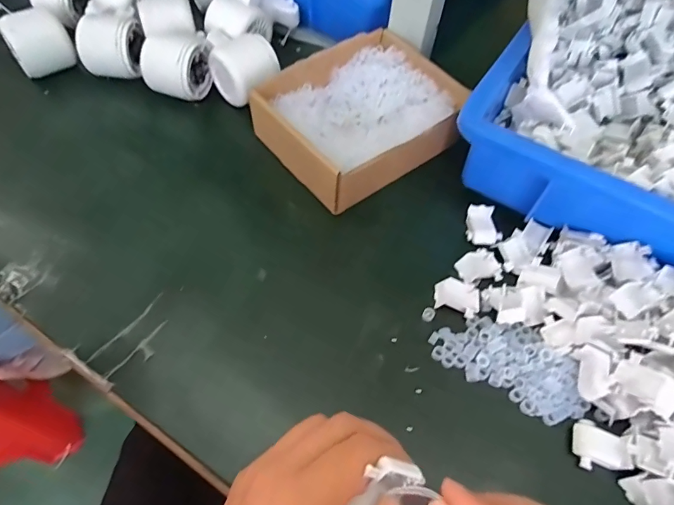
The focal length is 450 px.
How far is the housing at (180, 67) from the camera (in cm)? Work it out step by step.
Endpoints: (139, 67), (209, 67)
True span ≈ 7.0 cm
Apparent span = 209 - 139 = 70 px
Depth = focal length * true span / apparent span = 450 * 7.0 / 70 = 45.0 cm
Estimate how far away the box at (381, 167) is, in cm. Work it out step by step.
Endpoints: (279, 161), (437, 66)
True span ≈ 17.5 cm
Apparent span = sqrt((437 - 279)^2 + (161 - 66)^2) = 184 px
Depth = focal length * true span / apparent span = 450 * 17.5 / 184 = 42.8 cm
